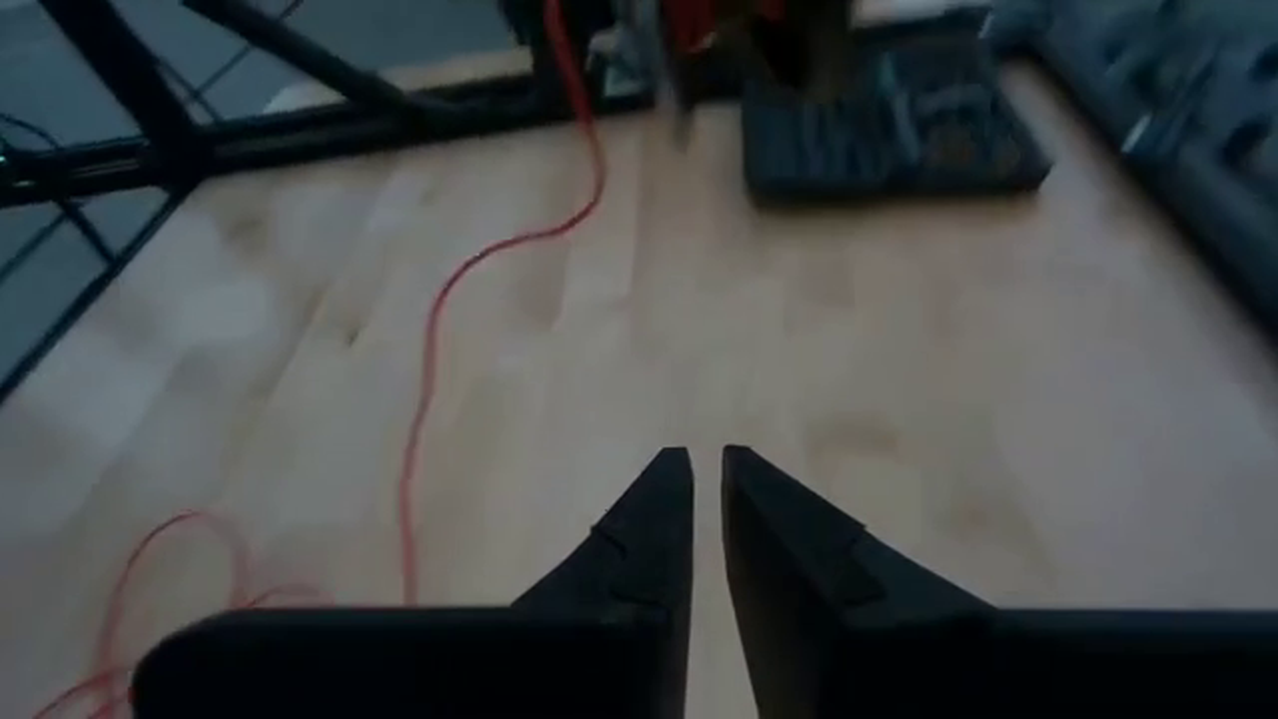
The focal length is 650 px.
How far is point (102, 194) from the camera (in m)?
0.610
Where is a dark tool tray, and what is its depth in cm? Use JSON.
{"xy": [921, 132], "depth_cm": 41.7}
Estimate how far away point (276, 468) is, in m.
0.343
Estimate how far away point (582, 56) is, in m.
0.529
